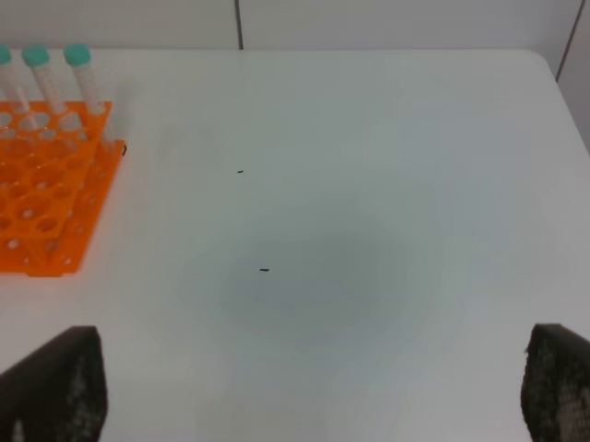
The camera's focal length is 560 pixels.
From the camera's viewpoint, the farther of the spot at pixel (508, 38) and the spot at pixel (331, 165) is the spot at pixel (508, 38).
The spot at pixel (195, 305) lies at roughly 45.1 cm from the camera.
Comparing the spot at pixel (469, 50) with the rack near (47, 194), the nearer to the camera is the rack near (47, 194).
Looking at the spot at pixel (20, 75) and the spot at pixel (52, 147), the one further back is the spot at pixel (20, 75).
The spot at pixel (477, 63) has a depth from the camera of 67.8 cm.
